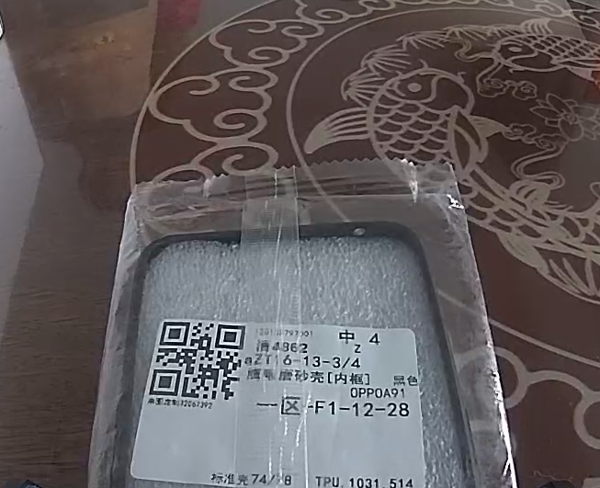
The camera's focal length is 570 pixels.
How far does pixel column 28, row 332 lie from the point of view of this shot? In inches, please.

Maybe 5.5 inches.

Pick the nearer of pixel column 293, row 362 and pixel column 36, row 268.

Pixel column 293, row 362 is nearer the lens.

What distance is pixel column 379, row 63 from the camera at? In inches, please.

It's roughly 9.5 inches from the lens.

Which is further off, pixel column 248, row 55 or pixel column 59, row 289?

Pixel column 248, row 55, by depth.

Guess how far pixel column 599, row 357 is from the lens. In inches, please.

5.5 inches from the camera.

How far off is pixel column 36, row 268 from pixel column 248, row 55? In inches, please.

Just about 5.4 inches.

